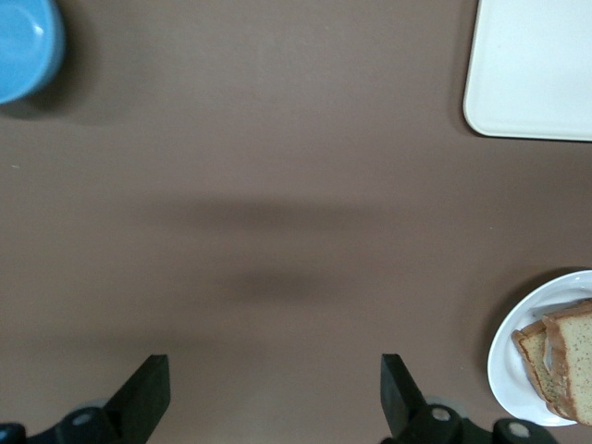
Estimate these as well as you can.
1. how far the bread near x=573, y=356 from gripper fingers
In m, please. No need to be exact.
0.41 metres
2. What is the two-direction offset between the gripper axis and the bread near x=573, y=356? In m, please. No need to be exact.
right by 0.32 metres and down by 0.11 metres
